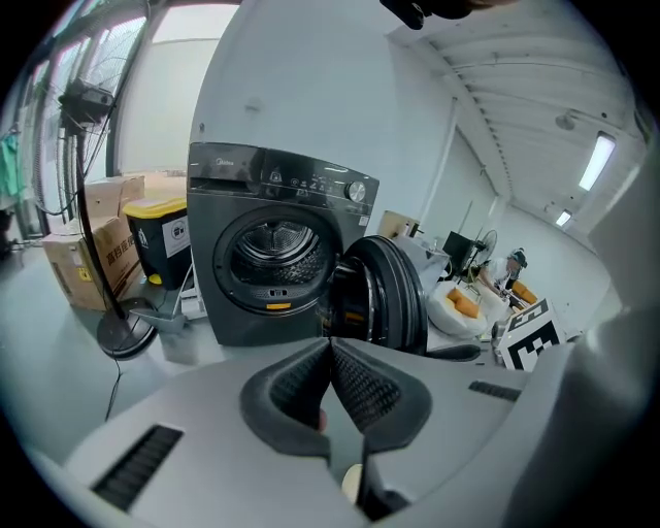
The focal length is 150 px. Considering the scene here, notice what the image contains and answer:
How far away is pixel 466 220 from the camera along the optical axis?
277.2 cm

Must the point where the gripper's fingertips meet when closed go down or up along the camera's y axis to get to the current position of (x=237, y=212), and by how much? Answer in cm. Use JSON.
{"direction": "up", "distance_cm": 19.1}

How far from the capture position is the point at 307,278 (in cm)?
72.7

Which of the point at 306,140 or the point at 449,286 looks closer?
the point at 306,140

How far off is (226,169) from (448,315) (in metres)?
2.249

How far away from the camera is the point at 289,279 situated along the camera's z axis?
69.3 cm

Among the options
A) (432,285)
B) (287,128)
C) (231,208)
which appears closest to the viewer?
(231,208)

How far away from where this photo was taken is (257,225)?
17.93 inches

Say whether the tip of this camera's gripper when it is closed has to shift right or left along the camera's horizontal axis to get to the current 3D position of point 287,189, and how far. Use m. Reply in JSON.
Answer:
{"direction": "left", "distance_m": 0.126}

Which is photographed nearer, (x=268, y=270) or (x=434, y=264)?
(x=268, y=270)

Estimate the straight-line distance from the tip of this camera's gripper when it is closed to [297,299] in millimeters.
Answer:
627

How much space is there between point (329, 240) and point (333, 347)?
498mm

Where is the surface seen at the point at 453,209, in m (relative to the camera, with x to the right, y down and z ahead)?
(2.322, -0.950, 2.381)

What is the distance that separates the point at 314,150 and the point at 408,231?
4.577 ft

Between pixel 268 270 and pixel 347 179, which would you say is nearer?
pixel 347 179

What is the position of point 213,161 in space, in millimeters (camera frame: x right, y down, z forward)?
(-300, -261, 313)

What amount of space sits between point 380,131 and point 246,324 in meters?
1.731

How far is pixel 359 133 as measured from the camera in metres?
1.073

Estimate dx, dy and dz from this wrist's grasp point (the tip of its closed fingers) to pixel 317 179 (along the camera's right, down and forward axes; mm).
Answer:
(-42, -295, 325)

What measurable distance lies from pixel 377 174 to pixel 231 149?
4.428 ft

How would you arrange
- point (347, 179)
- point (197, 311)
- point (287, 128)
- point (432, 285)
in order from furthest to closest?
1. point (432, 285)
2. point (287, 128)
3. point (197, 311)
4. point (347, 179)

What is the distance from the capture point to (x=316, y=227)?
524 millimetres

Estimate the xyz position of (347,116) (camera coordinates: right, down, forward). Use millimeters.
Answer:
(145, -1142, 963)

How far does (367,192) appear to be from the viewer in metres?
0.526

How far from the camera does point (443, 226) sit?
2.492m

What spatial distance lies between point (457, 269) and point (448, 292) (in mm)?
696

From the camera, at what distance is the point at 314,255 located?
0.661 m
